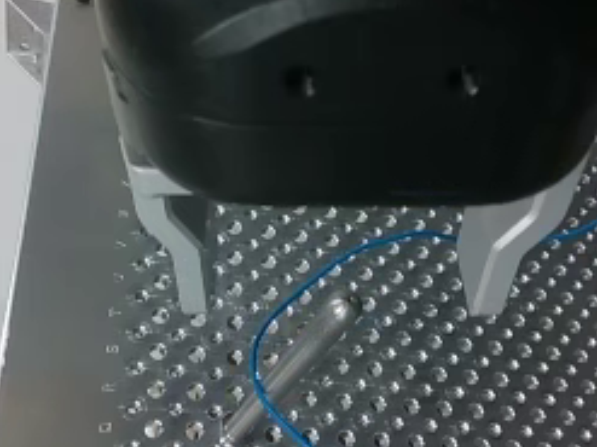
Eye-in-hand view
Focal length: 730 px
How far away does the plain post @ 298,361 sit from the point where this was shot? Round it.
11 inches
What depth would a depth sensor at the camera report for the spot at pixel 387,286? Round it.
17 inches
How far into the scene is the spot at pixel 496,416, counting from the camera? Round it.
16 inches
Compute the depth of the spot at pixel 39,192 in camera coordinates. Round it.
16 inches
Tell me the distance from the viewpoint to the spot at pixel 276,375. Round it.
11 inches
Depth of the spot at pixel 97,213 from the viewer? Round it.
16 inches
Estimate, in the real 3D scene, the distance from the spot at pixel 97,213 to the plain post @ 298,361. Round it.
7 inches
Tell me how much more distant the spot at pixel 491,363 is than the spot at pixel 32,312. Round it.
3 inches
